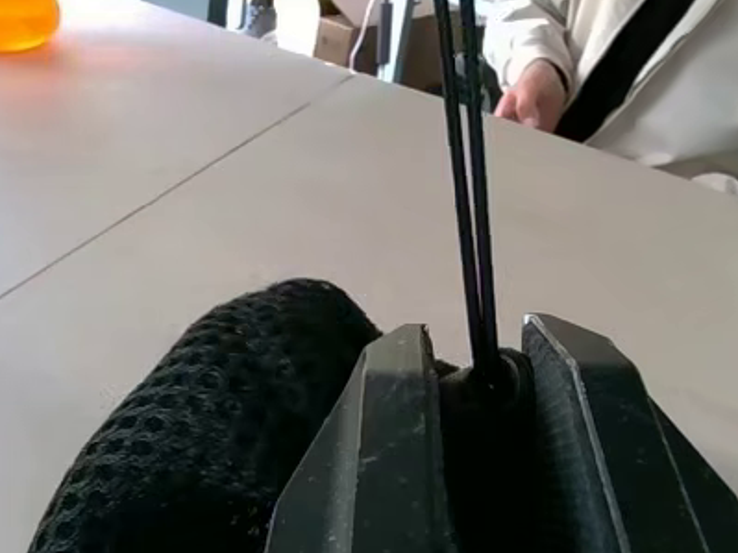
So how far away from us is the surface at x=424, y=487 in this picture, in inches? -> 2.5in.
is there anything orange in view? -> yes, there's something bright orange in the top left corner.
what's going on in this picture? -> a dark gripper is holding something black with thin cords running up from it over a pale tabletop, with a person in a light jacket on the far side.
